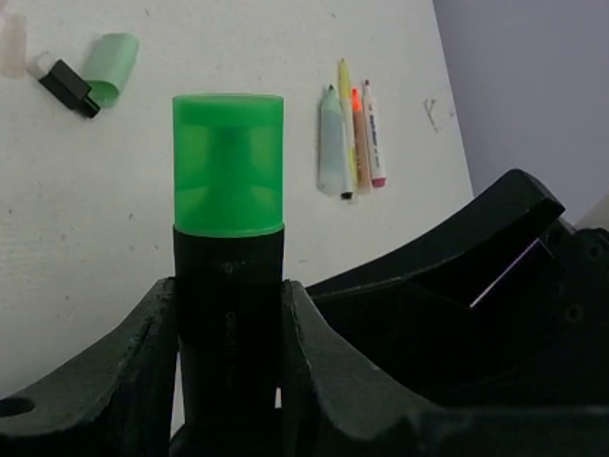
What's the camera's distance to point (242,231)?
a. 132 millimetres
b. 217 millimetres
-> a.
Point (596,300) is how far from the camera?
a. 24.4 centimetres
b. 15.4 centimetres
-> b.
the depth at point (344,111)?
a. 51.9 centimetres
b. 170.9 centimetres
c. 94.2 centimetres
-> a.
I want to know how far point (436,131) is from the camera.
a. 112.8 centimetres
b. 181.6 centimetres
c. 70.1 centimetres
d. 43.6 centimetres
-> c.
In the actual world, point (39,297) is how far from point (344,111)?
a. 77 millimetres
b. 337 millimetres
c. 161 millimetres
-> b.
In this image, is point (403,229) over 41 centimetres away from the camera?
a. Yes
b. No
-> a.
